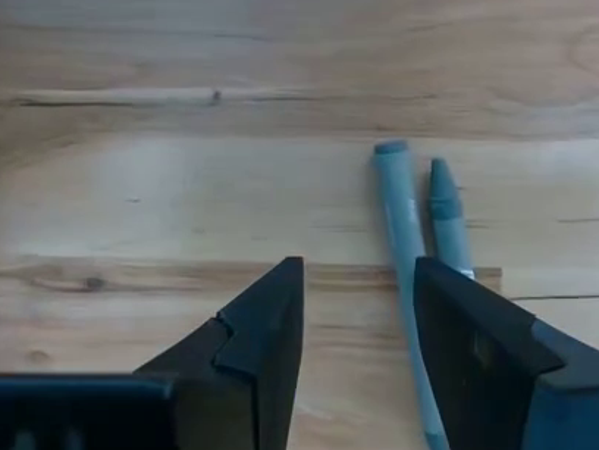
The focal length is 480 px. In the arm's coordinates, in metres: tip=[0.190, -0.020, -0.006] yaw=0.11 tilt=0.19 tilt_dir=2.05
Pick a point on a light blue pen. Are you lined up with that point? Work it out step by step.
Light blue pen: pixel (394, 159)
Spot straight below the gripper: (366, 267)
Offset right in the picture ≈ 0.005 m
Offset up in the picture ≈ 0.027 m
Picture right, in the arm's axes = (cos(yaw), sin(yaw)) = (cos(0.11), sin(0.11)) = (0.994, 0.110)
Picture up, in the arm's axes = (-sin(yaw), cos(yaw)) = (-0.110, 0.994)
Move = offset right × picture right + offset up × picture up = 0.005 × (0.994, 0.110) + 0.027 × (-0.110, 0.994) = (0.002, 0.027) m
New position = tip + move = (0.190, -0.020) + (0.002, 0.027) = (0.192, 0.007) m
Distance to move = √(0.002² + 0.027²) = 0.027 m
Lined up (within 0.02 m)? 0.027 ≥ 0.02, so no
